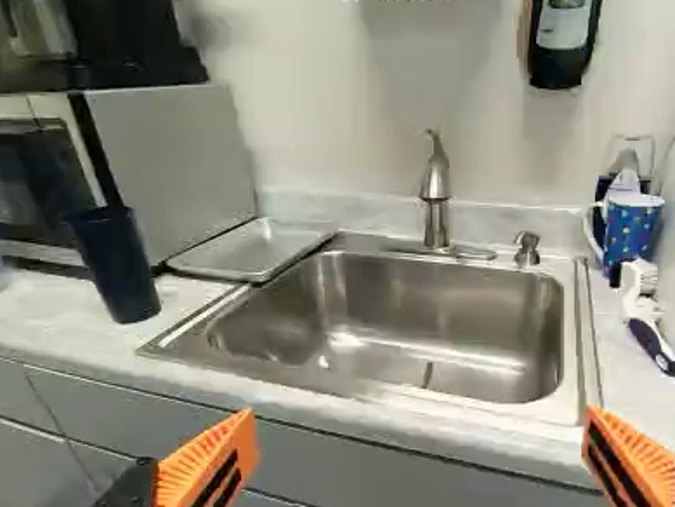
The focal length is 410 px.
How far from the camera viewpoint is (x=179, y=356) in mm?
621

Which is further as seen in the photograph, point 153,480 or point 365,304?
point 365,304

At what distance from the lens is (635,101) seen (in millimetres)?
726

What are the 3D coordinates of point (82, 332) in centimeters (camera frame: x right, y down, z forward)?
(-39.0, 12.9, 71.3)

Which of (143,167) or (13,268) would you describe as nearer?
(143,167)

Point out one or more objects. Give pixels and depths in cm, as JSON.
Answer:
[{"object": "tray", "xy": [257, 250], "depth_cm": 98.2}]

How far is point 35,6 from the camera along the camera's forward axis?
887 millimetres

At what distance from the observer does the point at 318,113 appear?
103.8 centimetres

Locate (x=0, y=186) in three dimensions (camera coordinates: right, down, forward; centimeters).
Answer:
(-62.6, -11.6, 93.6)

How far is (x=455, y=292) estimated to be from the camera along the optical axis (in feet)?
2.768

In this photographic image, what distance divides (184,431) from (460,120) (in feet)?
2.542

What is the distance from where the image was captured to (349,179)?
3.478 feet

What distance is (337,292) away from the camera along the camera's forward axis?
0.968m

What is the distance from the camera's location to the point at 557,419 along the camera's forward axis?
39.9cm

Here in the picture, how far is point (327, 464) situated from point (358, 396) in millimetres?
110

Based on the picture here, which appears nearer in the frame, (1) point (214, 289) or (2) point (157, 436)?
(2) point (157, 436)

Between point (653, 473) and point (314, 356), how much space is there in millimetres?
835

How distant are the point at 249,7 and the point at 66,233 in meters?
0.594
